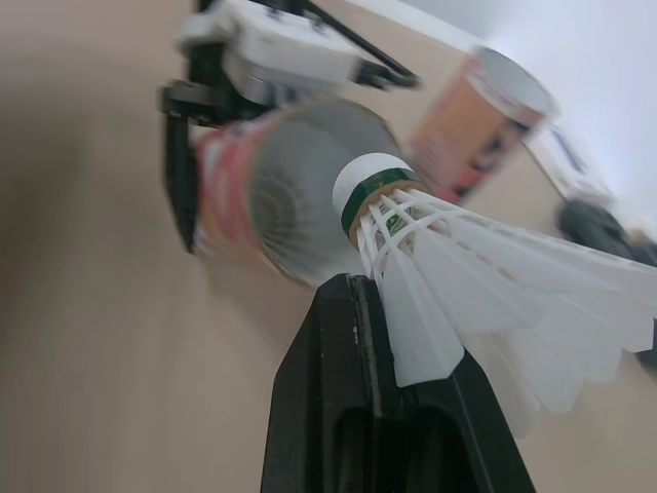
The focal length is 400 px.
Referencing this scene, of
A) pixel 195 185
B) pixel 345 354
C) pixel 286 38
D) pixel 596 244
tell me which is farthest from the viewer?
pixel 596 244

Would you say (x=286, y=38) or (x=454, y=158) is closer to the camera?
(x=286, y=38)

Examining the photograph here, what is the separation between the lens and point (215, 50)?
183mm

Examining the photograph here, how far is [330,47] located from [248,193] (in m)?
0.071

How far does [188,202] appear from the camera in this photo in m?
0.209

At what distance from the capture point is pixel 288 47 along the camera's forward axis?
15.5 centimetres

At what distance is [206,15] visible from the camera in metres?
0.178

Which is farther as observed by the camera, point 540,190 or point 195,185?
point 540,190

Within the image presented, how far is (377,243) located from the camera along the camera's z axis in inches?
3.57

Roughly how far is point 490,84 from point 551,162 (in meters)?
0.377

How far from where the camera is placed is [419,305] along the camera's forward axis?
0.223ft

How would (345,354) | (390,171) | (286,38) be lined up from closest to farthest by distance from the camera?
(345,354), (390,171), (286,38)

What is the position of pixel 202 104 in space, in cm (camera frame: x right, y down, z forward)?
(-6.1, -7.0, 19.2)

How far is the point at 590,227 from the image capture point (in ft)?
1.504

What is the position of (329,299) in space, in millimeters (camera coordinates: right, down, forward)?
(0, 9, 72)

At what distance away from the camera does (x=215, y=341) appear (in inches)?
8.64

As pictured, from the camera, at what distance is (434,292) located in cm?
7.2

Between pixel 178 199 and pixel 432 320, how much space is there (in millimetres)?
176

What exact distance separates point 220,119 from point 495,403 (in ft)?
0.593

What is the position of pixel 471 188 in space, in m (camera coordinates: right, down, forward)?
(0.104, -0.045, 0.295)

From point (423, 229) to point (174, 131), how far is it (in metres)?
0.164

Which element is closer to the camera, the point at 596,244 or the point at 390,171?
the point at 390,171

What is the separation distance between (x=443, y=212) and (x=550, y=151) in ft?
1.884
